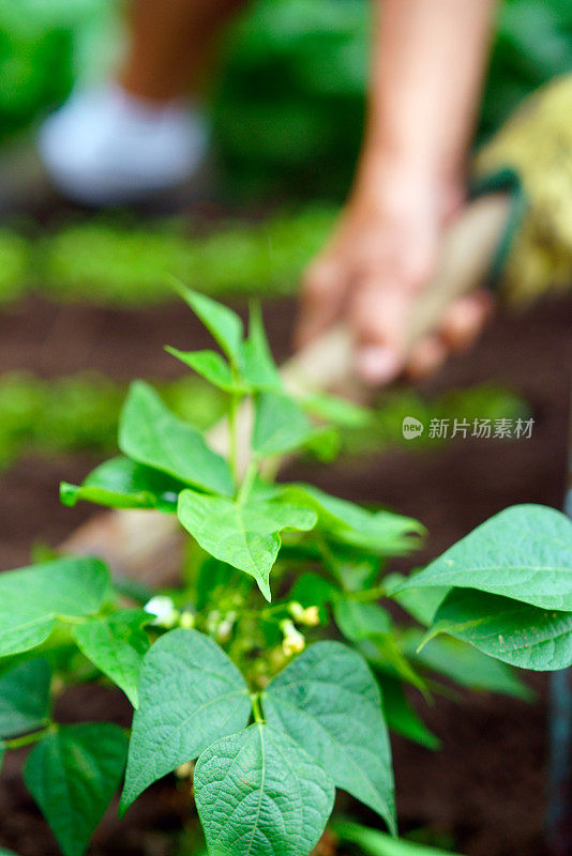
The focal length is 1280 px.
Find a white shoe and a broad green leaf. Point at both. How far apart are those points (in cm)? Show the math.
White shoe: at (119, 146), depth ≈ 172.0 cm
Broad green leaf: at (182, 706), depth ≈ 50.1 cm
Gap in the image plane ≈ 52.0 cm
Depth gap = 172.0 - 50.1 = 121.9 cm
Straight-line distance = √(gap in the image plane² + depth gap²) = √(52.0² + 121.9²) = 132.5 cm
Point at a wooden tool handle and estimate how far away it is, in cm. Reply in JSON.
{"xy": [301, 373], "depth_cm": 79.9}
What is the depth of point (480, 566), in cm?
50.8
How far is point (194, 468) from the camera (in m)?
0.555
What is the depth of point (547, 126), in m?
0.815
